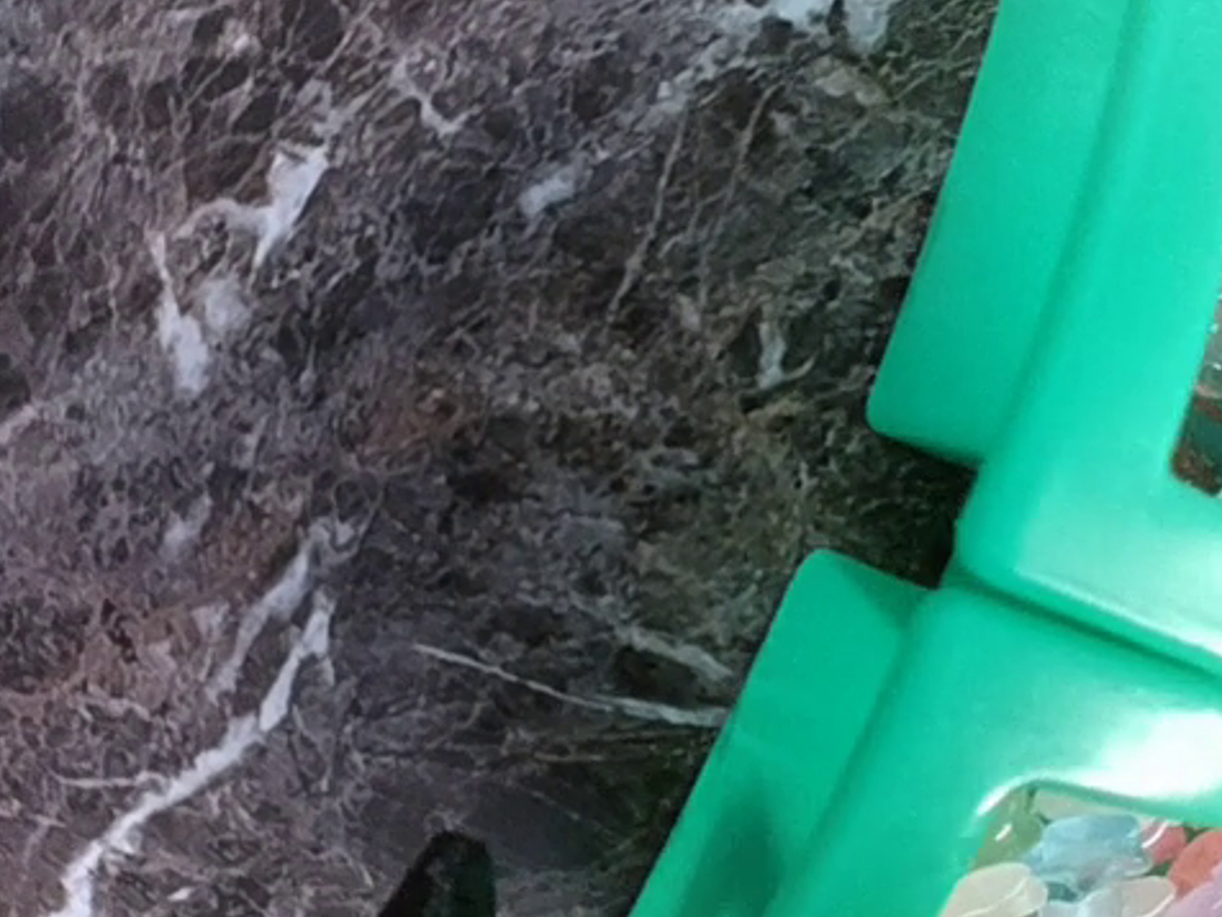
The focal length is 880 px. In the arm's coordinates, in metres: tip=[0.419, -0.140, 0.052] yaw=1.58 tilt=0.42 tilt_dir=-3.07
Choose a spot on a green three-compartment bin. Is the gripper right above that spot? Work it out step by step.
Green three-compartment bin: pixel (1123, 640)
Going straight down, the gripper lands at: (633, 747)
Gap right in the image ≈ 0.031 m
Gap up in the image ≈ 0.039 m
Image right, in the arm's axes = (cos(yaw), sin(yaw)) = (cos(1.58), sin(1.58)) = (-0.009, 1.000)
Image up, in the arm's axes = (-sin(yaw), cos(yaw)) = (-1.000, -0.009)
Move = gap right × image right + gap up × image up = 0.031 × (-0.009, 1.000) + 0.039 × (-1.000, -0.009) = (-0.039, 0.031) m
Goal = tip + move = (0.419, -0.140) + (-0.039, 0.031) = (0.380, -0.109) m
Length of the move = √((-0.039)² + 0.031²) = 0.050 m
Lined up (within 0.02 m)? 0.050 ≥ 0.02, so no
